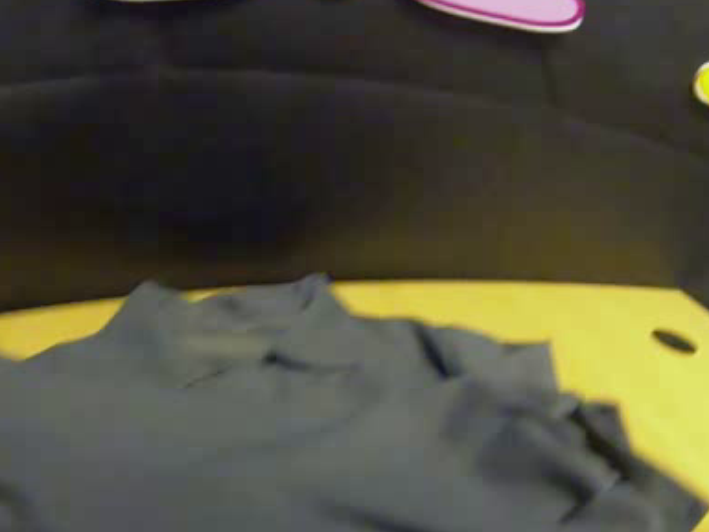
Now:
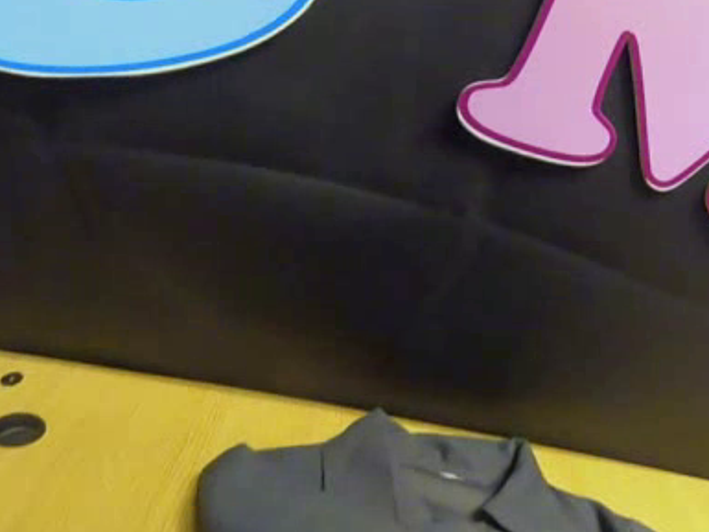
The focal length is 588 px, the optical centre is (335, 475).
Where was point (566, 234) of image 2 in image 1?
[257, 54]
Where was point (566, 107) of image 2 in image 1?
out of view
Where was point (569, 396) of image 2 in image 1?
[364, 223]
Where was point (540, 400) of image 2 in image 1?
[334, 235]
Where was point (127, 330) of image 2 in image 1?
out of view
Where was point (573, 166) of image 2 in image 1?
out of view
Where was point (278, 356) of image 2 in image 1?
[37, 267]
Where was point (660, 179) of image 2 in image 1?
out of view
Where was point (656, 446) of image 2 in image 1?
[477, 258]
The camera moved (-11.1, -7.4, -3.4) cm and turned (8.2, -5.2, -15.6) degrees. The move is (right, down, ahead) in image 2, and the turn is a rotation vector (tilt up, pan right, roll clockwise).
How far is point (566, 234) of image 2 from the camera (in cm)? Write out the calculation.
Match in image 1: (257, 54)
Lens distortion: too large to triangulate
Depth ≈ 37.7 cm
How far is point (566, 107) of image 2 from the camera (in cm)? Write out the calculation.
Match in image 1: out of view, so can't triangulate
Depth ≈ 29.6 cm
